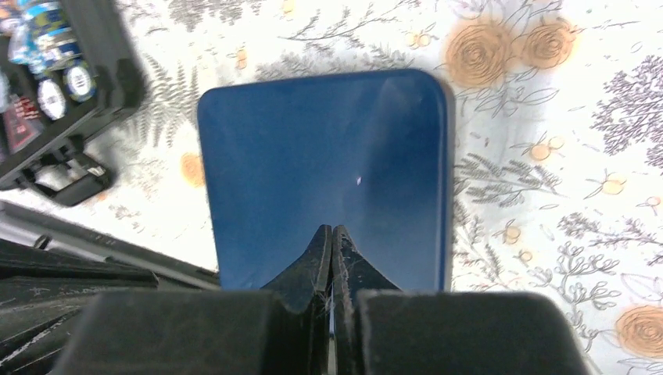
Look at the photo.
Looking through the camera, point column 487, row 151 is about 0.240m away.
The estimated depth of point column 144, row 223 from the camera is 0.416m.
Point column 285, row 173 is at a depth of 0.232m.
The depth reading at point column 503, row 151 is 0.235m.
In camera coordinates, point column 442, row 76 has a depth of 0.240m.
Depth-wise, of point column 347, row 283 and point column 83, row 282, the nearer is point column 347, row 283.
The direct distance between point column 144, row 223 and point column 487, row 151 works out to 0.393m.
